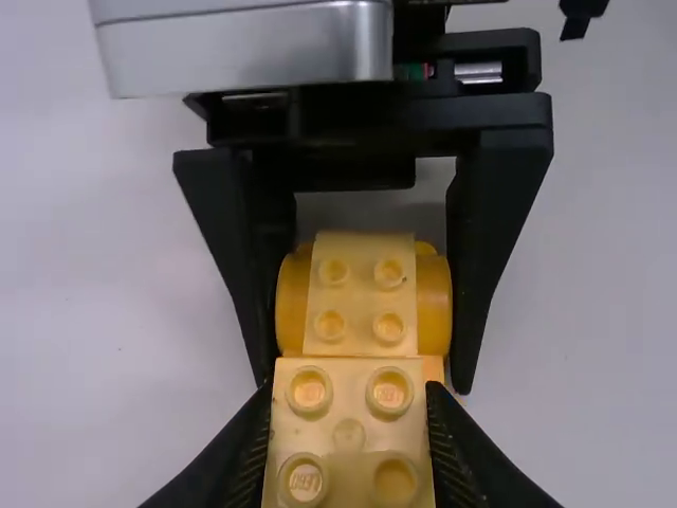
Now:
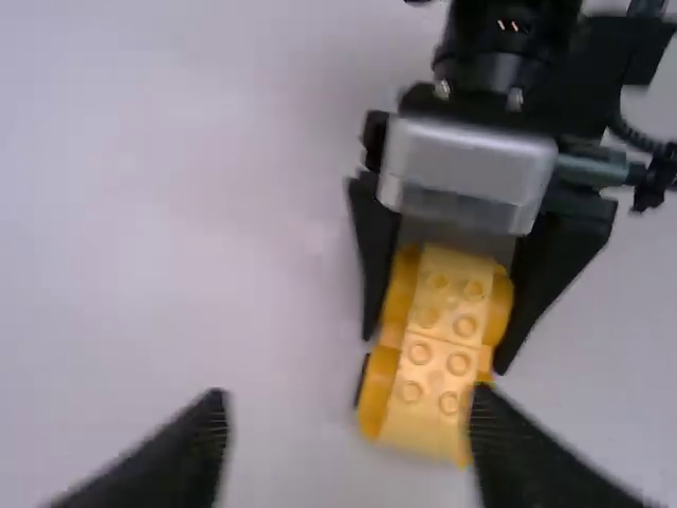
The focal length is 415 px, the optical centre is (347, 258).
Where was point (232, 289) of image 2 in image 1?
[48, 400]
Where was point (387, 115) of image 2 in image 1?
moved
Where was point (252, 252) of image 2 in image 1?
[77, 337]
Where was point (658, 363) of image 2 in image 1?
[654, 335]
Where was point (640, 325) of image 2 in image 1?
[614, 292]
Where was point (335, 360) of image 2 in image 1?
hidden
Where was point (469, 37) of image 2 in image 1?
out of view
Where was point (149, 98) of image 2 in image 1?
out of view
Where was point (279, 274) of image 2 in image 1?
[120, 358]
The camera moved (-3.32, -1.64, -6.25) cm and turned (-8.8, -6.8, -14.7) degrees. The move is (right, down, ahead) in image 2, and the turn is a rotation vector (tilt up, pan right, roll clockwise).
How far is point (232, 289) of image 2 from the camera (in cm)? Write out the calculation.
Same point in image 1: (48, 400)
Lens distortion: small
Corrected for the turn = (48, 400) rotated by (8.8, 6.8, 14.7) degrees = (108, 259)
Shift in x = 108 - 232 = -124 px
Pixels from centre = 108 - 347 = -239 px
Depth = (focal length * move right - pixels from centre * move ahead) / shift = (415 * (-3.32) - (-239) * (-6.25)) / (-124) = (-1377.8 - 1493.75) / (-124) = -2871.55 / (-124) = 23.2 cm
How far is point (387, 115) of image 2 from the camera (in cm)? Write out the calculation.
Same point in image 1: it moved, so can't triangulate
Depth by eye ≈ 16.7 cm
